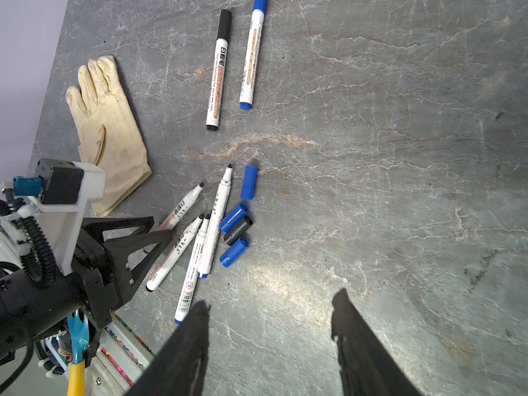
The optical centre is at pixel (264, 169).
To reach the cream glove, what x, y, z offset in cm should be added to the fingertip position? Axes are the camera's: x right, y down, z forward.

(-24.5, -7.4, 31.0)

